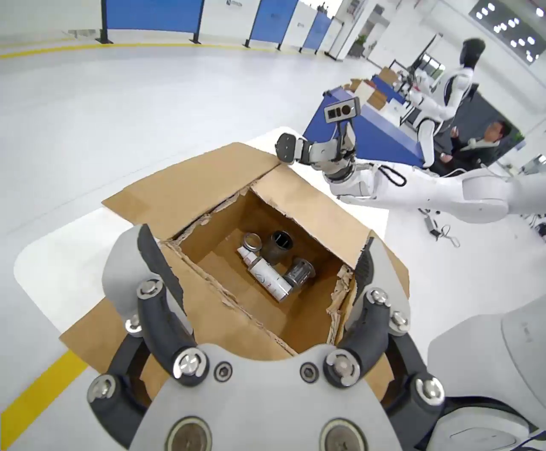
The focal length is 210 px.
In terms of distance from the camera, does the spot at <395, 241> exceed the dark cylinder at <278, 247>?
yes
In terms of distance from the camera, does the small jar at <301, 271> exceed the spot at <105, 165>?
no
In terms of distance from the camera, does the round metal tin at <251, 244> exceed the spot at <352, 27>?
no
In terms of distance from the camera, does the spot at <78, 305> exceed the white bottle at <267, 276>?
no
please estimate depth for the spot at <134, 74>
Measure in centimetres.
184.7 centimetres
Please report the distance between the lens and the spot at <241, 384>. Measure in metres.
0.064 metres
